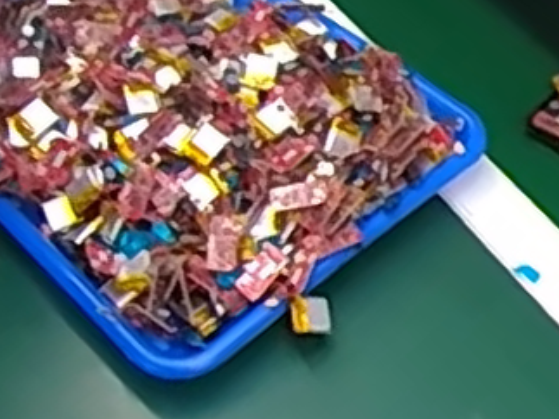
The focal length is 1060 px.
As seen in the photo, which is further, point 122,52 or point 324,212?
point 122,52

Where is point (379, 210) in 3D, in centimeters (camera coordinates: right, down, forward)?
(5.4, 0.0, 56.8)

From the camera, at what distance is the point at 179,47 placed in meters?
0.650

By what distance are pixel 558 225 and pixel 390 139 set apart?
10.7 centimetres

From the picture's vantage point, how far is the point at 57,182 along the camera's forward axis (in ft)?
1.965

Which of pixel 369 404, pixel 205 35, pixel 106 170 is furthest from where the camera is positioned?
pixel 205 35

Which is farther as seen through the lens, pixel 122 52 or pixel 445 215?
pixel 122 52

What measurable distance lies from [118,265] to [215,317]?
58mm

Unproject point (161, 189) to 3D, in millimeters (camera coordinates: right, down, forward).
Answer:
(-65, -11, 583)

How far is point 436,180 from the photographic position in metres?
0.585

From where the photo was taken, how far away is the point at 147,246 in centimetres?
55.3

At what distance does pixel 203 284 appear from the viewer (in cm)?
54.3

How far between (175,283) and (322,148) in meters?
0.116

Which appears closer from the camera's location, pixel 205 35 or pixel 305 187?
pixel 305 187

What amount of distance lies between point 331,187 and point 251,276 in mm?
64

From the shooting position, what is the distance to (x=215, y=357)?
0.524 meters

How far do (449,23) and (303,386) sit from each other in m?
0.564

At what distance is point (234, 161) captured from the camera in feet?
1.919

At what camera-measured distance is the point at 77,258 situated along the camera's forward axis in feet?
1.925

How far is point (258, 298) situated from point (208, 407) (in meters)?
0.060

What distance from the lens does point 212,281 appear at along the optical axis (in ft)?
1.781

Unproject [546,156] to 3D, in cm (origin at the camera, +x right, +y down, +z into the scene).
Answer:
(15.7, -3.1, 62.0)

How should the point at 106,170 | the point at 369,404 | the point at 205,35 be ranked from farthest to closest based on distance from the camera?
the point at 205,35
the point at 106,170
the point at 369,404
